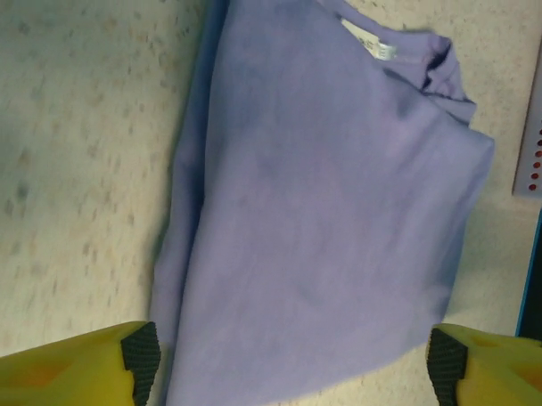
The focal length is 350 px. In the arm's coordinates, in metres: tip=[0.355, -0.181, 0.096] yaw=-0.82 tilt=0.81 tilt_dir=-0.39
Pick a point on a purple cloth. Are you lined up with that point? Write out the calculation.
Purple cloth: pixel (332, 165)
Spot straight below the gripper: (167, 271)
Gap right in the image ~ 0.093 m
Gap up in the image ~ 0.044 m
Image right, in the arm's axes = (cos(yaw), sin(yaw)) = (cos(-0.82), sin(-0.82)) = (0.682, -0.731)
Image up, in the arm's axes = (-sin(yaw), cos(yaw)) = (0.731, 0.682)
Move = gap right * image right + gap up * image up = 0.093 * (0.682, -0.731) + 0.044 * (0.731, 0.682) = (0.096, -0.038) m
Target = tip + move = (0.355, -0.181) + (0.096, -0.038) = (0.451, -0.219) m
Length of the move = sqrt(0.096**2 + (-0.038)**2) = 0.103 m
Lined up (within 0.02 m)? 0.103 >= 0.02, so no
